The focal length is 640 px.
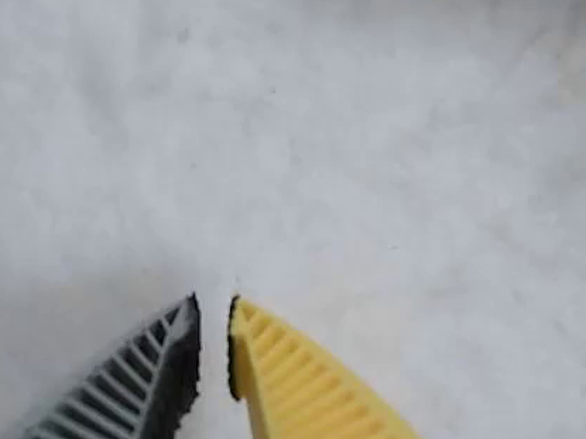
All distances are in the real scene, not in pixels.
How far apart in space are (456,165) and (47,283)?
0.12m

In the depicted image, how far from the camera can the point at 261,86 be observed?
190 millimetres

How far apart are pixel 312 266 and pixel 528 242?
0.06 metres

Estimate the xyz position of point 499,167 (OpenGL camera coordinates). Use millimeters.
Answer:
(60, 15, -193)

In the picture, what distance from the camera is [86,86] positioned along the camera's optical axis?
18.6cm

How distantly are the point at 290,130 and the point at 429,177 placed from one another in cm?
4.3

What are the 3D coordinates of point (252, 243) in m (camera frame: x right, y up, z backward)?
(-0.012, -0.007, -0.185)

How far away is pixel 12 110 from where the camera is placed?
0.18 meters

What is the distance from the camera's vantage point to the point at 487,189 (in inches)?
7.57

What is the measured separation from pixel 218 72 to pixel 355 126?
0.04 meters

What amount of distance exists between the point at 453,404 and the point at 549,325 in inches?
1.41

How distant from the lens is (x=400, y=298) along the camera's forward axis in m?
0.19

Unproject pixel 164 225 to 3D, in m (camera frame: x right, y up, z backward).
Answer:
(-0.038, -0.002, -0.184)

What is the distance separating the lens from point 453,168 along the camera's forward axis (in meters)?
0.19

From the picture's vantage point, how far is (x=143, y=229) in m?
0.18

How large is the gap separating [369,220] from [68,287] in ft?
0.29

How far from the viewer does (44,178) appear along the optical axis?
7.21 inches

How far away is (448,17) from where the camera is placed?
195mm
